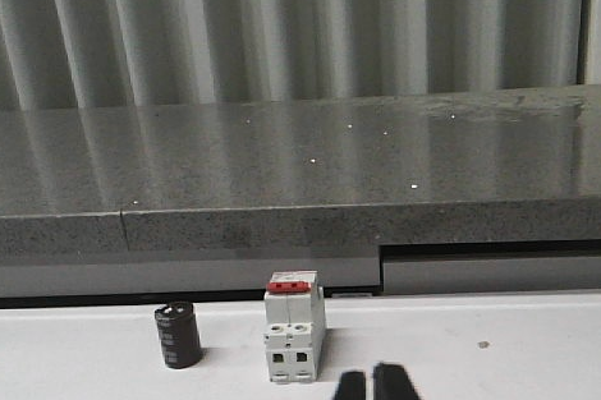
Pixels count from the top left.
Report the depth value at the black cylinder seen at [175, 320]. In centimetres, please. The depth is 48.3 centimetres.
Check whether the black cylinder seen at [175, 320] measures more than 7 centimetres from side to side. no
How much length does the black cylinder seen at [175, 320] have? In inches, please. That's around 2.0 inches.
